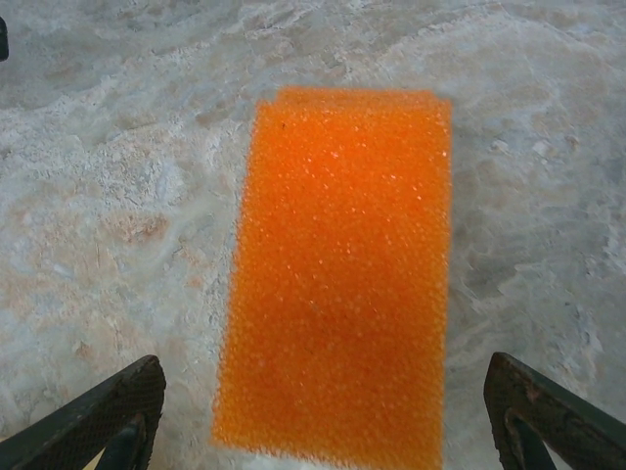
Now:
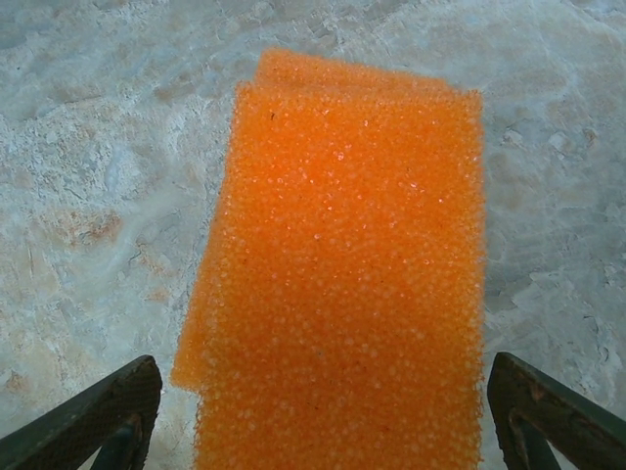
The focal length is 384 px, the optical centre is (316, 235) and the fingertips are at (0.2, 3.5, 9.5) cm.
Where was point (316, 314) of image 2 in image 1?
[313, 279]
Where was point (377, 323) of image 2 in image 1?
[361, 285]
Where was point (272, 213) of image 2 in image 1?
[281, 201]
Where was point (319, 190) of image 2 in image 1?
[318, 182]
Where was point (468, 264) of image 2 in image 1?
[436, 239]
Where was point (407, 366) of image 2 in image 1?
[385, 320]
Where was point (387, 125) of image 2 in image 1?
[374, 130]
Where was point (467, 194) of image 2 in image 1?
[436, 182]
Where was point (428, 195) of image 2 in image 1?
[405, 184]
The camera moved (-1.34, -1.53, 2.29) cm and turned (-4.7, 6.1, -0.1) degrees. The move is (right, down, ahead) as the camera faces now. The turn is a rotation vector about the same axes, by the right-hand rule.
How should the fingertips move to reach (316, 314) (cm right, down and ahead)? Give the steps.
Match in image 1: (313, 279)
Lens distortion: small
With the camera's turn undone = (313, 279) rotated by (4.7, -6.1, 0.1) degrees = (272, 247)
Shift in y = 247 - 314 = -67 px
Pixels from centre = 247 - 235 = 12 px
Depth = (focal length * move down - pixels from centre * move ahead) / shift = (384 * (-1.53) - 12 * 2.29) / (-67) = (-587.52 - 27.48) / (-67) = -615 / (-67) = 9.2 cm
Right of the camera = (x - centre x) * depth / focal length = (316 - 316) * 9.2 / 384 = 0.0 cm
Down from the camera = (y - centre y) * depth / focal length = (314 - 235) * 9.2 / 384 = 1.9 cm
From the fingertips = (right, down, depth) - fingertips = (0.0, 1.9, 9.2) - (0.2, 3.5, 9.5) = (-0.2, -1.6, -0.3) cm
Between the fingers? maybe
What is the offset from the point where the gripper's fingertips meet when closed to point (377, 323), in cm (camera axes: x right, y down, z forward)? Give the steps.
Match in image 1: (361, 285)
Lens distortion: small
With the camera's turn undone = (361, 285) rotated by (4.7, -6.1, 0.1) degrees = (320, 253)
Shift in y = 253 - 323 = -70 px
Pixels from centre = 253 - 235 = 18 px
Depth = (focal length * move down - pixels from centre * move ahead) / shift = (384 * (-1.53) - 18 * 2.29) / (-70) = (-587.52 - 41.22) / (-70) = -628.74 / (-70) = 9.0 cm
Right of the camera = (x - centre x) * depth / focal length = (377 - 316) * 9.0 / 384 = 1.4 cm
Down from the camera = (y - centre y) * depth / focal length = (323 - 235) * 9.0 / 384 = 2.1 cm
From the fingertips = (right, down, depth) - fingertips = (1.4, 2.1, 9.0) - (0.2, 3.5, 9.5) = (1.2, -1.4, -0.5) cm
Between the fingers? maybe
